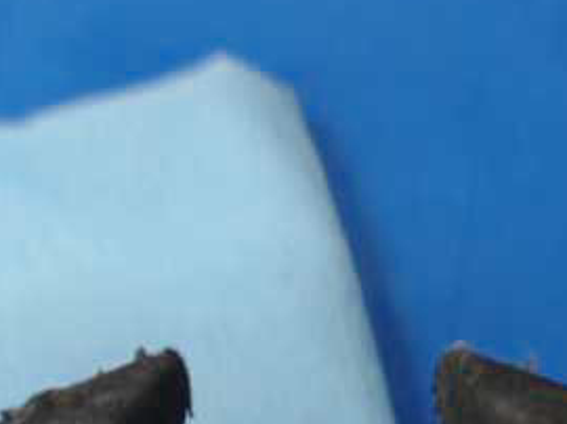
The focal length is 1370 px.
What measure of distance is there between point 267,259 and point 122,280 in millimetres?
45

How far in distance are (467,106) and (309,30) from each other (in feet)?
0.214

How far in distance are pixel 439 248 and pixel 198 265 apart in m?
0.075

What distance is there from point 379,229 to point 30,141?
11.5 centimetres

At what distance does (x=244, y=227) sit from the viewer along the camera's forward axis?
1.334ft

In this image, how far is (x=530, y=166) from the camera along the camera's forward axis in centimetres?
44.0

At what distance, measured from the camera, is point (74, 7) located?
50.0 cm

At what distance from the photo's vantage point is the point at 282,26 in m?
0.488

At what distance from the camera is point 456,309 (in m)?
0.404

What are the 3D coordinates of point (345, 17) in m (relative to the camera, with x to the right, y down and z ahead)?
(0.022, -0.068, 0.489)

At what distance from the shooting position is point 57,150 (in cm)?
43.8

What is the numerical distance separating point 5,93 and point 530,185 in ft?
0.592

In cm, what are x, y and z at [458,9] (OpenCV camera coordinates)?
(6.2, -7.1, 49.0)

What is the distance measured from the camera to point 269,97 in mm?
439

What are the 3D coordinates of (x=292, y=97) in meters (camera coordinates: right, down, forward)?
(0.003, -0.037, 0.449)

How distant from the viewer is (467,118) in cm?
45.5

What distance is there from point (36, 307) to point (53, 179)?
0.154ft

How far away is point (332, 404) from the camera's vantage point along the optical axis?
14.67 inches
